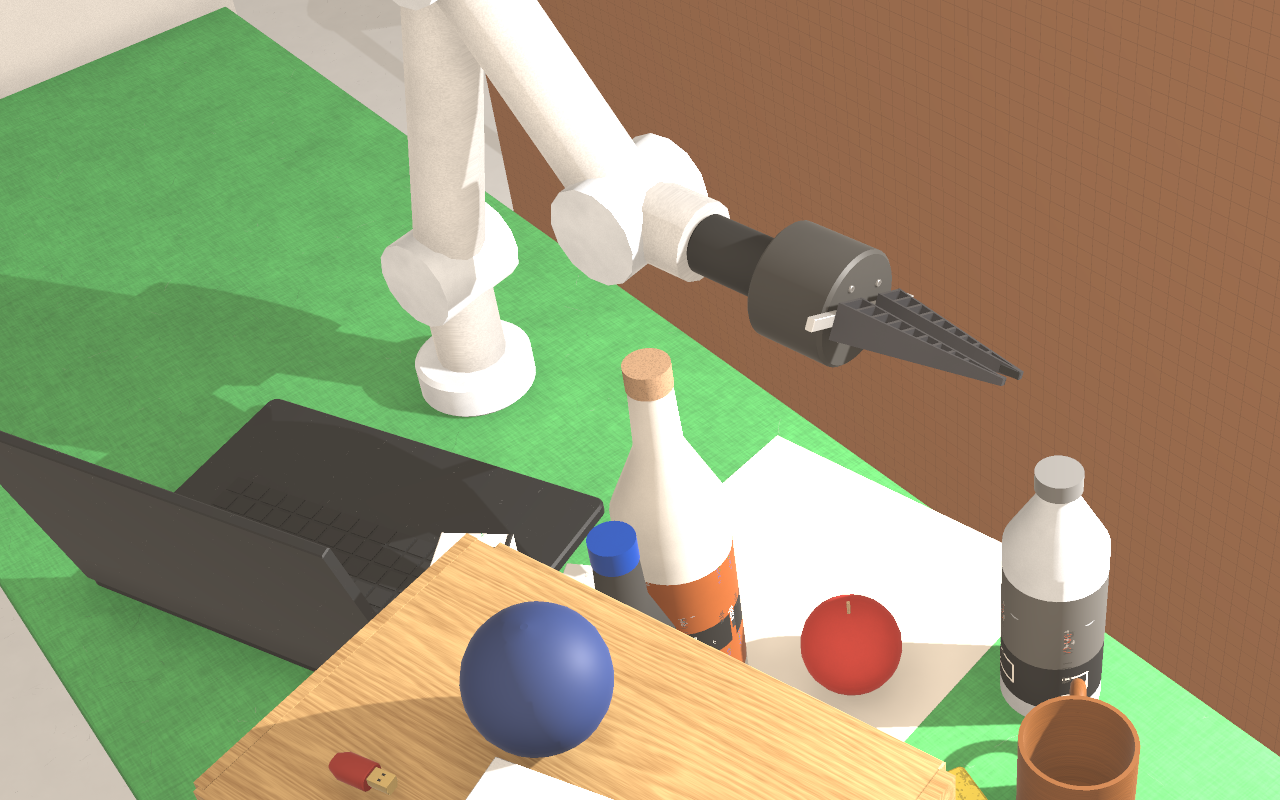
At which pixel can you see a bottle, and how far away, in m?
(677,513), 1.049 m

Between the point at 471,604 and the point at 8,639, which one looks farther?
the point at 8,639

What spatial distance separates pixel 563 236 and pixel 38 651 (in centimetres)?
131.6

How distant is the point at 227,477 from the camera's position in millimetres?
1430

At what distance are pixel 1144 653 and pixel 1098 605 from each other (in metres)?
0.772

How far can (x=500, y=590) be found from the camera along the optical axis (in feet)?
2.938

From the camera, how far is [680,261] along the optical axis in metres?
1.178

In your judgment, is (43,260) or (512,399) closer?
(512,399)

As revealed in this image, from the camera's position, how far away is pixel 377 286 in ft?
5.379

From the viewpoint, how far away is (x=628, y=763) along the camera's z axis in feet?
2.617

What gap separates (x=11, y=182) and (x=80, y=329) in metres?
0.333

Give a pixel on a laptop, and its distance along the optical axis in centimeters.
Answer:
(299,493), 140.2 centimeters

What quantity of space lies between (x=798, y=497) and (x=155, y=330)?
674 millimetres

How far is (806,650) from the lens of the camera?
116.2 centimetres

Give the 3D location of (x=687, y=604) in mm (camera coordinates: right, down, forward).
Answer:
(31, 132, 1089)

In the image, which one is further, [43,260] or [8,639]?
[8,639]

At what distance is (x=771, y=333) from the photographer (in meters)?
1.131

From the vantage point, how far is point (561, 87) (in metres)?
1.181

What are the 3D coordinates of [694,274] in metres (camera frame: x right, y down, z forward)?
(0.039, -0.089, 1.199)
